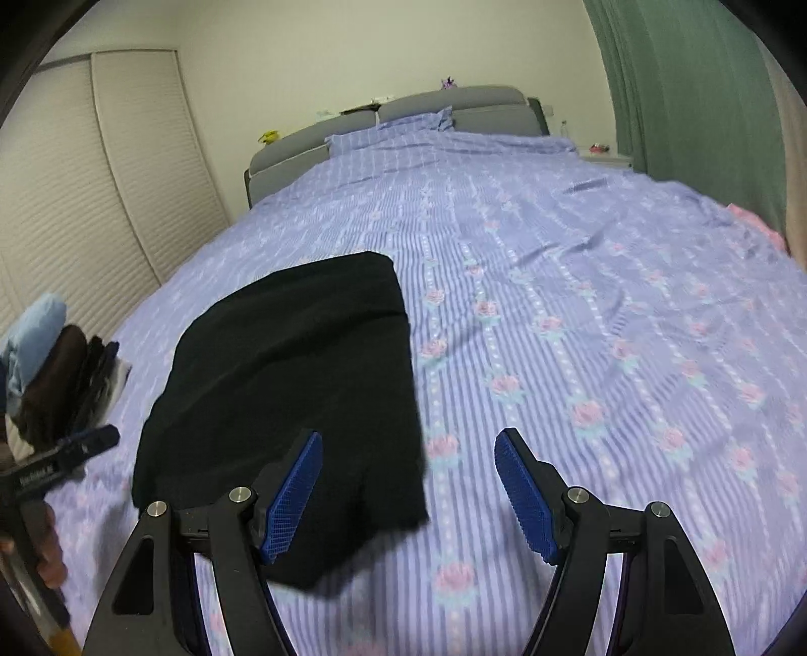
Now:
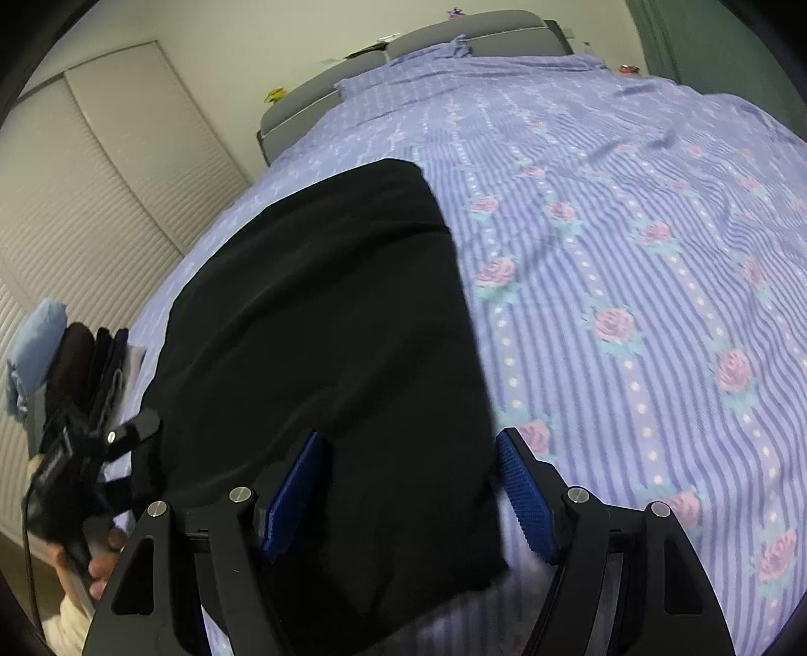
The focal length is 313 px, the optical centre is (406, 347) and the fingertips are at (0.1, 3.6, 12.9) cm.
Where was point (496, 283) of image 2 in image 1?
[433, 356]
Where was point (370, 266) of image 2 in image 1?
[351, 337]
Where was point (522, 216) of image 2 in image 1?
[458, 309]
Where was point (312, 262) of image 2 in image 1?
[312, 330]
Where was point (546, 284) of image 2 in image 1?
[465, 358]
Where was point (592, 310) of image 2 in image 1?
[491, 376]
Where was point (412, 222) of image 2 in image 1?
[383, 308]
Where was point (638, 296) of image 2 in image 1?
[525, 368]
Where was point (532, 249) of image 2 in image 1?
[460, 335]
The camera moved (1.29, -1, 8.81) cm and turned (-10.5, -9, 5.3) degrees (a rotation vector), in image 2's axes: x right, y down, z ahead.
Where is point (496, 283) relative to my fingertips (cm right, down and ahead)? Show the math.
In image 1: (433, 356)
Lens distortion: too large to triangulate
Depth ≈ 15.7 cm
Right of the camera ≈ 4.7 cm
Down from the camera ≈ -3.4 cm
Offset = (right, down, depth) - fingertips = (4.7, -3.4, 15.7) - (0.1, 3.6, 12.9) = (4.6, -7.0, 2.8) cm
Is that point where the fingertips would close? no
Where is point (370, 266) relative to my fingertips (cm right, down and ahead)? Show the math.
In image 1: (351, 337)
Lens distortion: small
Corrected for the turn = (351, 337) rotated by (10.5, 9, -5.3) degrees = (397, 282)
Disparity in x = 397 - 370 = 27 px
Pixels from centre = 397 - 406 = -9 px
Depth = (focal length × move right - pixels from centre × move ahead) / disparity = (313 × 1.29 - (-9) × 8.81) / 27 = (403.77 - (-79.29)) / 27 = 483.06 / 27 = 17.9 cm
Right of the camera ≈ -2.1 cm
Down from the camera ≈ -4.8 cm
Offset = (right, down, depth) - fingertips = (-2.1, -4.8, 17.9) - (0.1, 3.6, 12.9) = (-2.2, -8.4, 5.0) cm
Is that point where the fingertips would close? no
